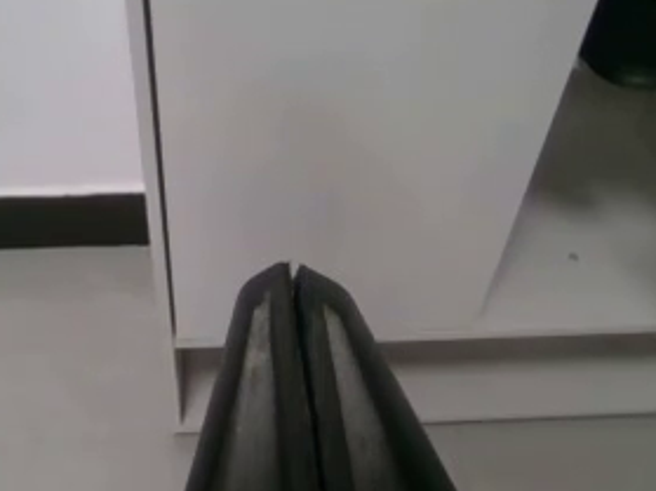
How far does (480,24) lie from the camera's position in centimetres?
38.0

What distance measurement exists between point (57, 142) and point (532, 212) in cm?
39.5

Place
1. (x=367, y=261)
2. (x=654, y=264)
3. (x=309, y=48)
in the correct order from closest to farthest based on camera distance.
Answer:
1. (x=309, y=48)
2. (x=367, y=261)
3. (x=654, y=264)

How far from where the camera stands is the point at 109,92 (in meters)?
0.622

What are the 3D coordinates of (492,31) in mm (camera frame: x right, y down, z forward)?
(75, -100, 384)

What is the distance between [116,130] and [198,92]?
0.296 m

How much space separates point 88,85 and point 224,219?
0.829 ft

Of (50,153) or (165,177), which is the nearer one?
(165,177)

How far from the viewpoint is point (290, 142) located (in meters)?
0.406

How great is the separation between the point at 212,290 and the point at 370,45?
179mm

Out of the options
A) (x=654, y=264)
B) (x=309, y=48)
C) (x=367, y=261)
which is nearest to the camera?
(x=309, y=48)

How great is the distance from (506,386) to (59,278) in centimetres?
40.8

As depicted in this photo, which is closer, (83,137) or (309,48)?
(309,48)

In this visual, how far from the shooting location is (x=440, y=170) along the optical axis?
43.8cm

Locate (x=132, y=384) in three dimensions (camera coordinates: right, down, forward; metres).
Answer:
(-0.165, 0.116, 0.620)

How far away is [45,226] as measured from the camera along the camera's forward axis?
0.690 meters

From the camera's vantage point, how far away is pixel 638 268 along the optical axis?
23.48 inches

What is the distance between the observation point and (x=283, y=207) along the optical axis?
0.437 m

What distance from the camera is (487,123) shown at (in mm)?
421

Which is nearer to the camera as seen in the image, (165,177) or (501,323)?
(165,177)

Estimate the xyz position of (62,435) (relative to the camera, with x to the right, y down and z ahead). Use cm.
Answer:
(-21.4, 15.2, 58.0)

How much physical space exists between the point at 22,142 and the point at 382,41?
38.8cm

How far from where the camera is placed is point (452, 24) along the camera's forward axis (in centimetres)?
37.7
